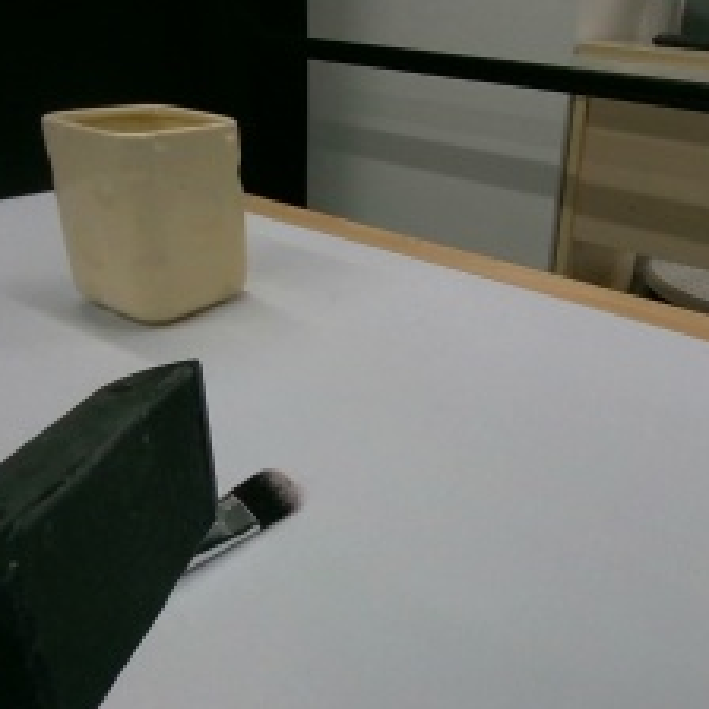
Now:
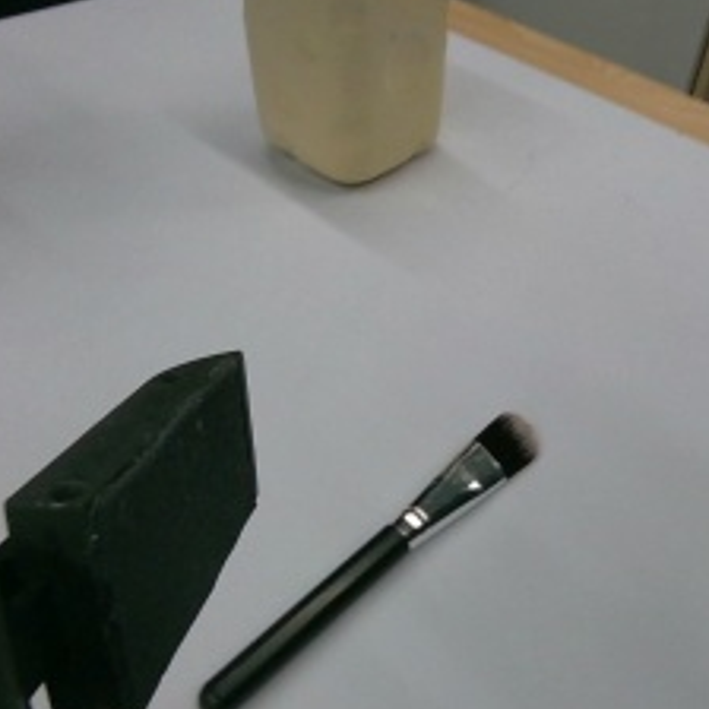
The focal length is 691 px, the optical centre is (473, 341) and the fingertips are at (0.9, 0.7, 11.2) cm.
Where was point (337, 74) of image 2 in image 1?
[130, 216]
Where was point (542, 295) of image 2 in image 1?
[327, 387]
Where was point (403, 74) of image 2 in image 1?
[196, 218]
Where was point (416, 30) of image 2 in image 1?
[206, 182]
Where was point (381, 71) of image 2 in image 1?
[173, 213]
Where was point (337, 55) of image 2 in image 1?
[129, 199]
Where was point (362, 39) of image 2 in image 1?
[152, 186]
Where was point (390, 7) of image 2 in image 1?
[177, 162]
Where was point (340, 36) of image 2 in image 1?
[130, 183]
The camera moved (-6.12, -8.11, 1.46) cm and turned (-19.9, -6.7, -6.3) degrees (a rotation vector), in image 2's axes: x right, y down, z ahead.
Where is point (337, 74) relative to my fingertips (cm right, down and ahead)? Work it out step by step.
Same point in image 1: (130, 216)
Lens distortion: small
Corrected for the turn = (130, 216) rotated by (19.9, 6.7, 6.3) degrees = (216, -84)
Parallax in y = -84 - 74 = -158 px
Pixels from centre = -84 - 341 = -425 px
Depth = (focal length * move down - pixels from centre * move ahead) / parallax = (691 * (-8.11) - (-425) * 1.46) / (-158) = (-5604.01 - (-620.5)) / (-158) = -4983.51 / (-158) = 31.5 cm
Right of the camera = (x - centre x) * depth / focal length = (337 - 473) * 31.5 / 691 = -6.2 cm
Down from the camera = (y - centre y) * depth / focal length = (74 - 341) * 31.5 / 691 = -12.2 cm
From the fingertips = (right, down, depth) - fingertips = (-6.2, -12.2, 31.5) - (0.9, 0.7, 11.2) = (-7.1, -12.9, 20.3) cm
Between the fingers? no
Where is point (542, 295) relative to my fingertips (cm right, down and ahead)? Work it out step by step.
Same point in image 1: (327, 387)
Lens distortion: small
Corrected for the turn = (327, 387) rotated by (19.9, 6.7, 6.3) degrees = (415, 131)
Parallax in y = 131 - 295 = -164 px
Pixels from centre = 131 - 341 = -210 px
Depth = (focal length * move down - pixels from centre * move ahead) / parallax = (691 * (-8.11) - (-210) * 1.46) / (-164) = (-5604.01 - (-306.6)) / (-164) = -5297.41 / (-164) = 32.3 cm
Right of the camera = (x - centre x) * depth / focal length = (542 - 473) * 32.3 / 691 = 3.2 cm
Down from the camera = (y - centre y) * depth / focal length = (295 - 341) * 32.3 / 691 = -2.2 cm
From the fingertips = (right, down, depth) - fingertips = (3.2, -2.2, 32.3) - (0.9, 0.7, 11.2) = (2.3, -2.9, 21.1) cm
Between the fingers? no
